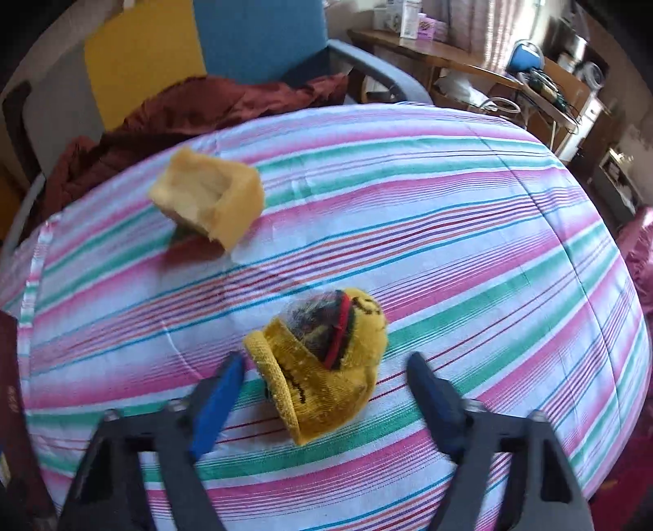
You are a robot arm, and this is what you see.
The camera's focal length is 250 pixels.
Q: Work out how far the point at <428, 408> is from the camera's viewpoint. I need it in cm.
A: 7.9 centimetres
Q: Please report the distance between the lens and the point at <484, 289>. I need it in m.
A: 0.161 metres
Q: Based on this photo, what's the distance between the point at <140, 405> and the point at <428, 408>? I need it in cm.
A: 17.7 centimetres
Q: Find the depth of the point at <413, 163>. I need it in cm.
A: 21.6 centimetres
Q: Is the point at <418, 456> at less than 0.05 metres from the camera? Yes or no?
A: no
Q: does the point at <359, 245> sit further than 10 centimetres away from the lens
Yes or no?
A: yes
